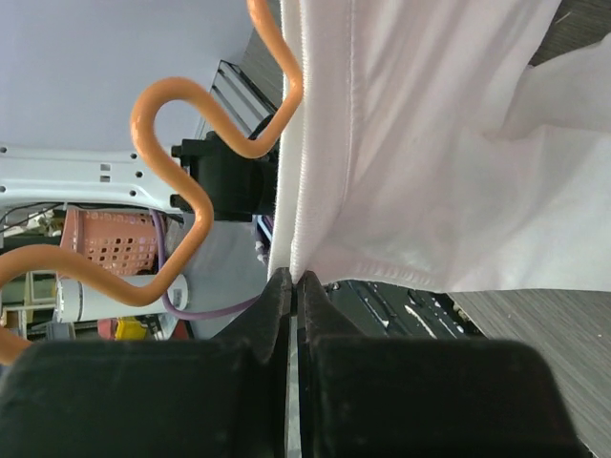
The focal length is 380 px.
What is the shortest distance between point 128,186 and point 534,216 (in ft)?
1.075

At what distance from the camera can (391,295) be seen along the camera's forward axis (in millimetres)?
353

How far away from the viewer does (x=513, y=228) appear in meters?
0.253

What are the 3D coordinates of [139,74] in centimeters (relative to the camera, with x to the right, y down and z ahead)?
(-25.2, -24.9, 58.4)

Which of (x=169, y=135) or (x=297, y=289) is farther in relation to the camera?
(x=169, y=135)

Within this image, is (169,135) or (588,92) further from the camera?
(169,135)

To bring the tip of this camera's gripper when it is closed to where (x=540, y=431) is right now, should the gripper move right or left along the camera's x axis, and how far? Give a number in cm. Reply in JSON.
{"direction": "right", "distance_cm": 2.1}

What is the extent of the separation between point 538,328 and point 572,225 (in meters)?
0.076

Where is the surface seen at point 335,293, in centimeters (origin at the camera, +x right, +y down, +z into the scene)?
(3.8, 6.5, 40.5)

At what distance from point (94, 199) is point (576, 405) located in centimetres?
40.7

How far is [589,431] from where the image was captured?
234mm

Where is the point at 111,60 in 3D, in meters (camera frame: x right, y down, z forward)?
(-0.281, -0.257, 0.551)

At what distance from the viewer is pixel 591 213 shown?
8.78 inches

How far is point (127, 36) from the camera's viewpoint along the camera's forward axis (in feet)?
1.769

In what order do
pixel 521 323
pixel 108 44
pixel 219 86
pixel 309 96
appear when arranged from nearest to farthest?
pixel 309 96 → pixel 521 323 → pixel 108 44 → pixel 219 86

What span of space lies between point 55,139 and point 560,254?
2.235 ft

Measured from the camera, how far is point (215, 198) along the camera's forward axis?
1.163 feet

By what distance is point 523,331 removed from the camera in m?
0.264

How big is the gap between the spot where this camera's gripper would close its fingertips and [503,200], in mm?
176

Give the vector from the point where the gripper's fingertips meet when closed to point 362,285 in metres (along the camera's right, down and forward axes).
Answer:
(0.065, 0.035, 0.230)

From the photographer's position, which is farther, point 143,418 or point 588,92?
point 588,92

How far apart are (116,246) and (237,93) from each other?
39.9 centimetres

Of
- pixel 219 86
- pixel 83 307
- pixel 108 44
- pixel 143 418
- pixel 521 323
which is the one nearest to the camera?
pixel 143 418

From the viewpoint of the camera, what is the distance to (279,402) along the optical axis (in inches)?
2.36

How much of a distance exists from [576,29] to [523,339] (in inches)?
8.32

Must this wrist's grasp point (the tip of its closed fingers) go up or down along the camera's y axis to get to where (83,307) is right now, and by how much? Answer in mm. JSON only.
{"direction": "down", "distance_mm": 99}

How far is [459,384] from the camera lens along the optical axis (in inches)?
1.27
